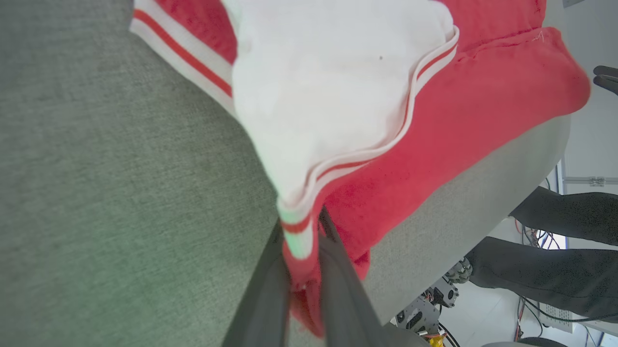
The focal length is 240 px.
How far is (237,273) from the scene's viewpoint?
0.423 ft

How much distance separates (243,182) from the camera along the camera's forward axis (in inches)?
5.02

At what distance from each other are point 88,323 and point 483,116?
290 millimetres

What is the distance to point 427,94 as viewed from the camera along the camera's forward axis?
0.589 ft

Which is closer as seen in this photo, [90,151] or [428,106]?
[90,151]

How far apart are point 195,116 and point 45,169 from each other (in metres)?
0.064

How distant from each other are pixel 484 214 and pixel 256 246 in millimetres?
255

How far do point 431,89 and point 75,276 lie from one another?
23.8 cm

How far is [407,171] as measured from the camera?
16.5 centimetres

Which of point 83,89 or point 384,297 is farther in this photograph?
point 384,297

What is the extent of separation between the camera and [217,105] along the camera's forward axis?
121mm

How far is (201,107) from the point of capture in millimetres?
118

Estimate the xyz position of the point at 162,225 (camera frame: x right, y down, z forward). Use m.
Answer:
(-0.070, 0.029, 0.112)

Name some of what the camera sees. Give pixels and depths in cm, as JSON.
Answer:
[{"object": "garment", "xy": [458, 121], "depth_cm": 19.3}]

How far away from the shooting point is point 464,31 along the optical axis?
0.205 metres

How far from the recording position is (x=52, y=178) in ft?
0.308

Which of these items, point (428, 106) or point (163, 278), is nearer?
point (163, 278)

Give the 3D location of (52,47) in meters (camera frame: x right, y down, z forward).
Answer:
(-0.108, -0.050, 0.093)
